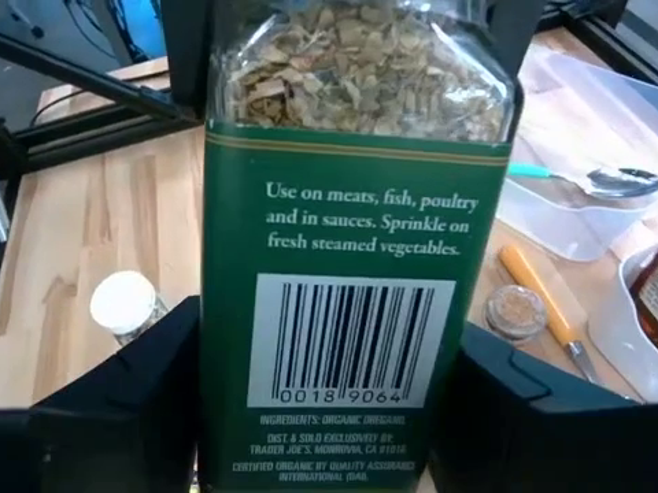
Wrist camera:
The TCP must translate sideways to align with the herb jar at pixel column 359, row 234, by 2 millimetres right.
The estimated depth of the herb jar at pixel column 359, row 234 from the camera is 62 millimetres.
